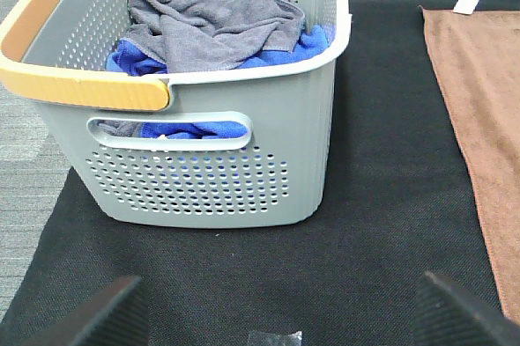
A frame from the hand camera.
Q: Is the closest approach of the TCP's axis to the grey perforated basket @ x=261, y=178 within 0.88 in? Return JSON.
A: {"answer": false}
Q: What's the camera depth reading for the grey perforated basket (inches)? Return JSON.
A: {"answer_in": 14}
